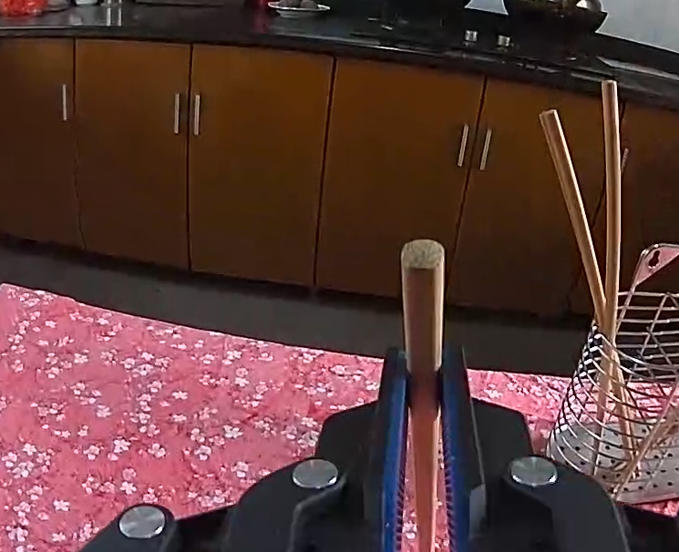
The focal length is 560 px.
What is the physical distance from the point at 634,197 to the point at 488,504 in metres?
1.537

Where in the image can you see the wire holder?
[665,396]

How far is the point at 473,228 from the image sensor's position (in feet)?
4.869

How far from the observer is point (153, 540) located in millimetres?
69

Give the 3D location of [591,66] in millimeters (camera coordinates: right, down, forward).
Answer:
(710, -596, 1412)

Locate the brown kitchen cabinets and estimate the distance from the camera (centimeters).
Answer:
(246, 168), 147.5 centimeters

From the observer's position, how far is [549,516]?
6.9cm

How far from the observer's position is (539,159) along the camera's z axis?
4.482 ft

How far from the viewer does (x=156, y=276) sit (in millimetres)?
1695

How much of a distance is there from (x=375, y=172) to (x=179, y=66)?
59.2 cm

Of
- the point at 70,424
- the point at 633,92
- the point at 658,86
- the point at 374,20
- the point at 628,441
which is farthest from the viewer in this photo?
the point at 374,20

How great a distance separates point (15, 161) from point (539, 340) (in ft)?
5.608

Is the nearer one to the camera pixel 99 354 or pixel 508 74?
pixel 99 354

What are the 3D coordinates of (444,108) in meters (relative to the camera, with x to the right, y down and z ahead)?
(0.255, -0.414, 1.333)

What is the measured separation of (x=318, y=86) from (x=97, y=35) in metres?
0.645

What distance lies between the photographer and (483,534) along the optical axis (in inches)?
2.83

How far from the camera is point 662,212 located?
1388 millimetres

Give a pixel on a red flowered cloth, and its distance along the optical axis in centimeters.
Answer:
(64,451), 34.1 centimeters

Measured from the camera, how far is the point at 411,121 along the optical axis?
4.465 feet
